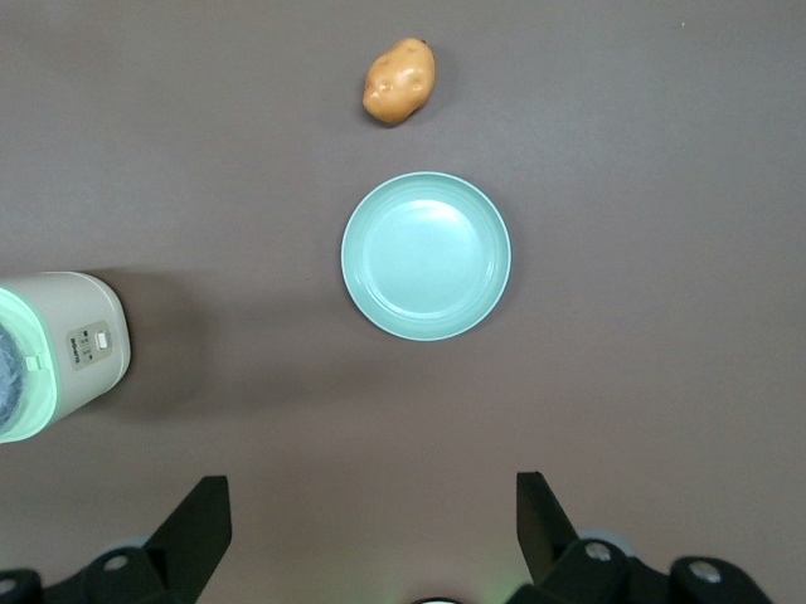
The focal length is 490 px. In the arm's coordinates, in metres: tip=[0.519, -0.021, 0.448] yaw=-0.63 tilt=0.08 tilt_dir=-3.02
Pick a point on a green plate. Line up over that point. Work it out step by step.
Green plate: pixel (426, 254)
Going straight down, the gripper lands at: (422, 280)
Gap right in the image ≈ 0.005 m
Gap up in the image ≈ 0.031 m
Image right, in the arm's axes = (cos(yaw), sin(yaw)) = (cos(-0.63), sin(-0.63)) = (0.808, -0.589)
Image up, in the arm's axes = (-sin(yaw), cos(yaw)) = (0.589, 0.808)
Move = gap right × image right + gap up × image up = 0.005 × (0.808, -0.589) + 0.031 × (0.589, 0.808) = (0.022, 0.022) m
New position = tip + move = (0.519, -0.021) + (0.022, 0.022) = (0.541, 0.001) m
Distance to move = √(0.022² + 0.022²) = 0.031 m
Lined up to begin with (within 0.02 m)? 0.031 ≥ 0.02, so no
